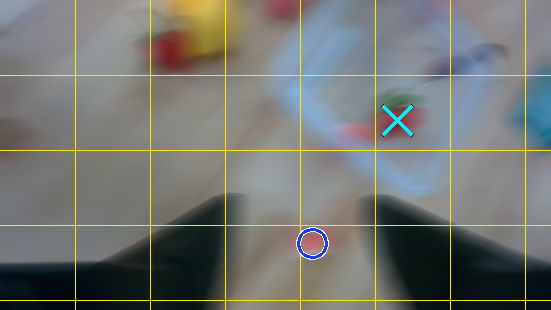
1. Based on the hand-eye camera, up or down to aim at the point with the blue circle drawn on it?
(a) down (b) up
a
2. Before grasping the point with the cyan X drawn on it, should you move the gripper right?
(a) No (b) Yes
b
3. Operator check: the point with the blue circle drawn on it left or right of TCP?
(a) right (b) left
a
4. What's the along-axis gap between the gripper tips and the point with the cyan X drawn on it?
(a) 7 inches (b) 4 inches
a
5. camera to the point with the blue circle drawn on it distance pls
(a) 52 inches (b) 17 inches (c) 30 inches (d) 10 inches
d
